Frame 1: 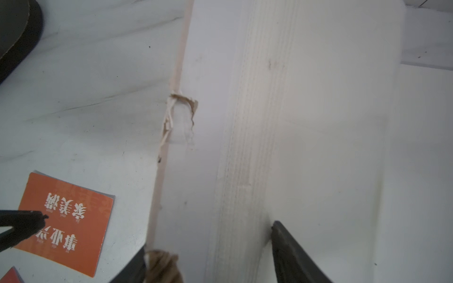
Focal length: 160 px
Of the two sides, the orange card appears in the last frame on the left.
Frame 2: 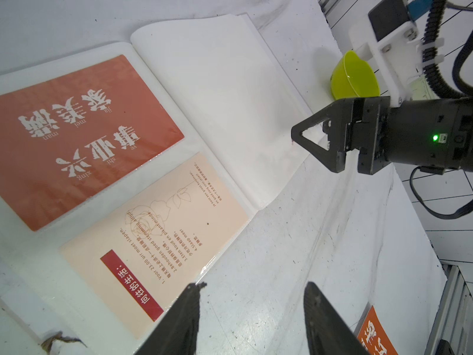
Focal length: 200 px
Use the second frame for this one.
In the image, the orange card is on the left.
